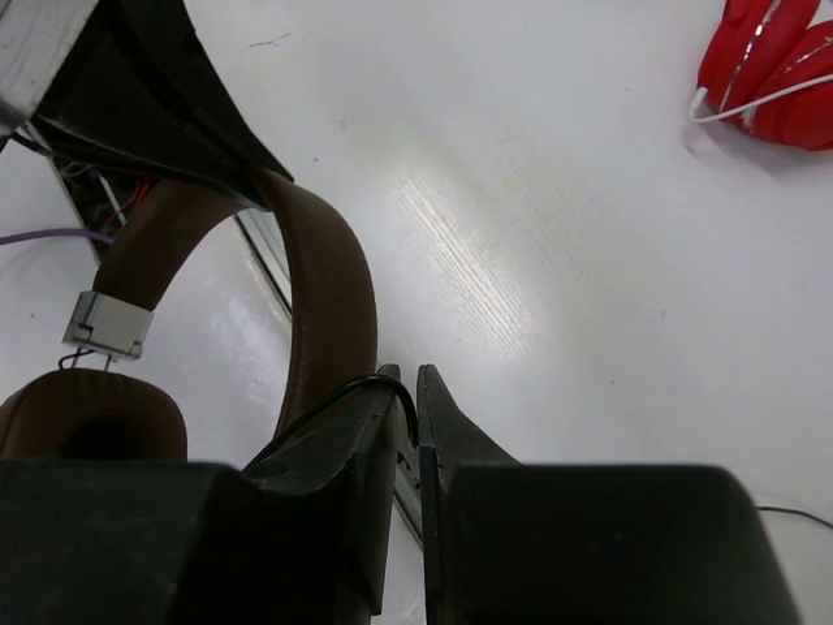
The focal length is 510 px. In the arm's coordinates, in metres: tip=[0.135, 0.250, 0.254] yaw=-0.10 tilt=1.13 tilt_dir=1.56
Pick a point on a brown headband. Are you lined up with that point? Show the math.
Brown headband: at (333, 305)
Where the gripper would land if it went straight down: (479, 412)
Error right in the image ≈ -0.023 m
Error up in the image ≈ 0.022 m
Image right, in the arm's axes = (cos(yaw), sin(yaw)) = (cos(-0.10), sin(-0.10)) = (0.995, -0.100)
Image up, in the arm's axes = (-sin(yaw), cos(yaw)) = (0.100, 0.995)
Move = error right × image right + error up × image up = -0.023 × (0.995, -0.100) + 0.022 × (0.100, 0.995) = (-0.021, 0.024) m
New position = tip + move = (0.135, 0.250) + (-0.021, 0.024) = (0.114, 0.274) m
Distance to move = √((-0.021)² + 0.024²) = 0.032 m
Lined up (within 0.02 m)? 0.032 ≥ 0.02, so no
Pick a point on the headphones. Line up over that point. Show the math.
Headphones: at (764, 77)
Where the gripper would land if it went straight down: (479, 412)
Error right in the image ≈ 0.196 m
Error up in the image ≈ 0.210 m
Image right, in the arm's axes = (cos(yaw), sin(yaw)) = (cos(-0.10), sin(-0.10)) = (0.995, -0.100)
Image up, in the arm's axes = (-sin(yaw), cos(yaw)) = (0.100, 0.995)
Move = error right × image right + error up × image up = 0.196 × (0.995, -0.100) + 0.210 × (0.100, 0.995) = (0.216, 0.189) m
New position = tip + move = (0.135, 0.250) + (0.216, 0.189) = (0.351, 0.439) m
Distance to move = √(0.216² + 0.189²) = 0.287 m
Lined up to begin with (within 0.02 m)? 0.287 ≥ 0.02, so no
